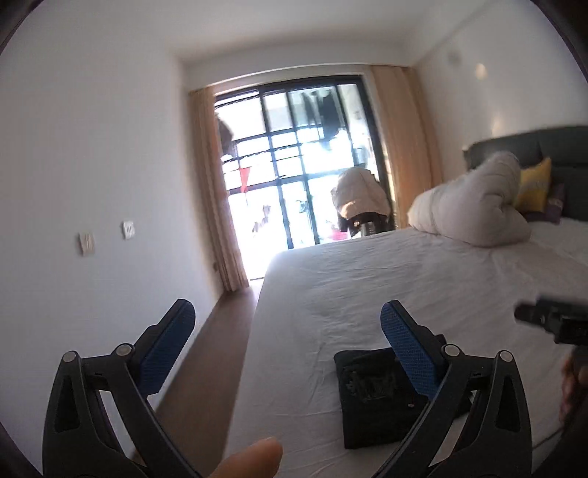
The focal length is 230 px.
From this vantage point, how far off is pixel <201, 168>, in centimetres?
The camera is 269.6 centimetres from pixel <201, 168>.
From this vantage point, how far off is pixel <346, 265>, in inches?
Maybe 49.4 inches.
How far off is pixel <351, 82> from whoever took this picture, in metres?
I'd say 2.791 metres.
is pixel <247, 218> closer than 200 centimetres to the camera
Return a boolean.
False
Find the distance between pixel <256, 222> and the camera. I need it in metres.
3.316 metres or so.
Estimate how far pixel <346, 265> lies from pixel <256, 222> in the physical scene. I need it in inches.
Estimated: 88.8 inches.
